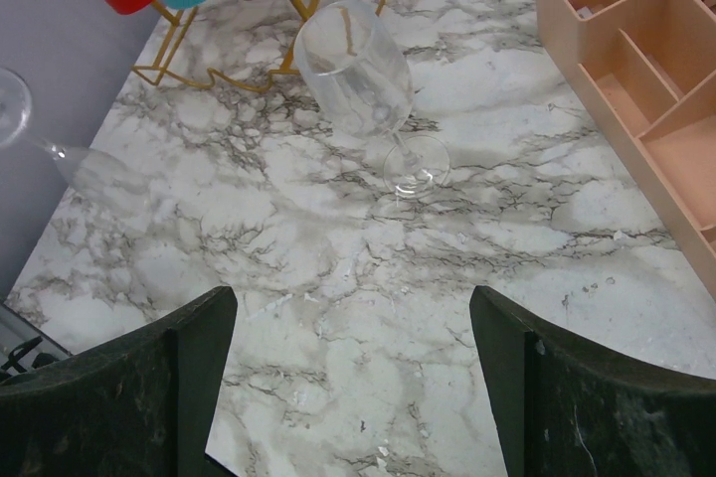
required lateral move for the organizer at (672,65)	Right
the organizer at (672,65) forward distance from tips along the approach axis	0.238 meters
